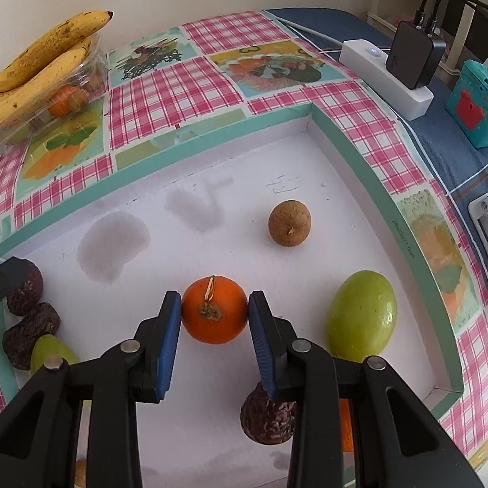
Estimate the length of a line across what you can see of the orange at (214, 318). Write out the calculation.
Actual size ≈ 3.4 cm
Opposite edges: (213, 275), (216, 344)
Size in pixels = √((216 − 213)² + (344 − 275)²) = 69 px
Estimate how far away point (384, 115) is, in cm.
17.4
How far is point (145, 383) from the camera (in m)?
0.063
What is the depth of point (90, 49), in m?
0.209
